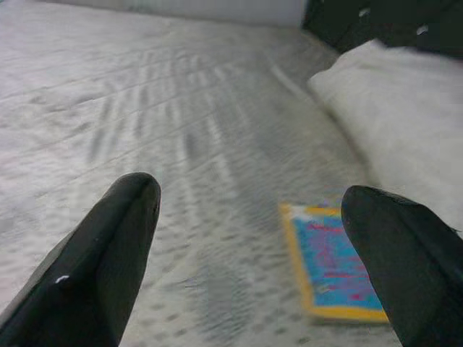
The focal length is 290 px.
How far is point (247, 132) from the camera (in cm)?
57.4
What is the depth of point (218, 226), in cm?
37.5
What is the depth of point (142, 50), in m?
0.858
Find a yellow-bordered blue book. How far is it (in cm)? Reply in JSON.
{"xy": [329, 270], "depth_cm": 34.0}
